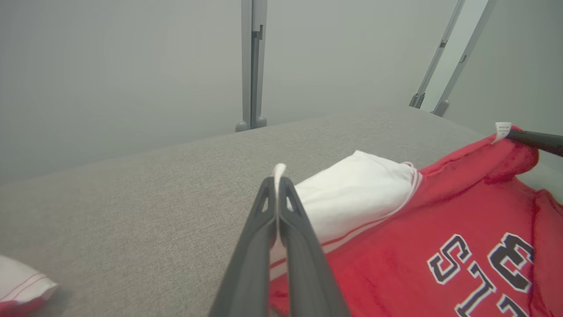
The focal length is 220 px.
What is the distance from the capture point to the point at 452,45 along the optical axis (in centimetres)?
97.3

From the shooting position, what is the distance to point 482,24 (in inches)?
33.40

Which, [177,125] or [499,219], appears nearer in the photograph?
[499,219]

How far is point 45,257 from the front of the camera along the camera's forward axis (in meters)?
0.162

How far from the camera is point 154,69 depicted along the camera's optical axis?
1.522ft

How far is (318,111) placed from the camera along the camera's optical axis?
0.826 m

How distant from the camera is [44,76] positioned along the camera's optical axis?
367 millimetres

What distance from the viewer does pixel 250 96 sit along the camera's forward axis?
2.104 feet

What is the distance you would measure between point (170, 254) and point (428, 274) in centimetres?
21.7

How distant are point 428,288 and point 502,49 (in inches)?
45.33

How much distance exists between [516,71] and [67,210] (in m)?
1.340

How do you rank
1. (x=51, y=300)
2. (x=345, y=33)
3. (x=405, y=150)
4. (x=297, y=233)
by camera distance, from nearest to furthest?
(x=297, y=233) → (x=51, y=300) → (x=405, y=150) → (x=345, y=33)

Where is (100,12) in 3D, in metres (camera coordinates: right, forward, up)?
(-0.325, 0.367, 0.281)

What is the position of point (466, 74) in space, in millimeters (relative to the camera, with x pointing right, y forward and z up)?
(838, 941, 424)

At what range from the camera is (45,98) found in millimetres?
383

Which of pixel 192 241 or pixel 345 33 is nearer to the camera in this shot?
pixel 192 241

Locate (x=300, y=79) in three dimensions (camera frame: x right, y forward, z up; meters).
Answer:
(0.063, 0.704, 0.289)

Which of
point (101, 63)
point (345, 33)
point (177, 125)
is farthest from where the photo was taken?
point (345, 33)

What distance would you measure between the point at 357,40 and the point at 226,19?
0.466 meters

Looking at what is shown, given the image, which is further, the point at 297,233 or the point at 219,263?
the point at 219,263

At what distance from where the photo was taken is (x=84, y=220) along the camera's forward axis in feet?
0.638

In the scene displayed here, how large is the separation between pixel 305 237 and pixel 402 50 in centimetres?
107.6

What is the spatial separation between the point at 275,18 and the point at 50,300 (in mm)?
657
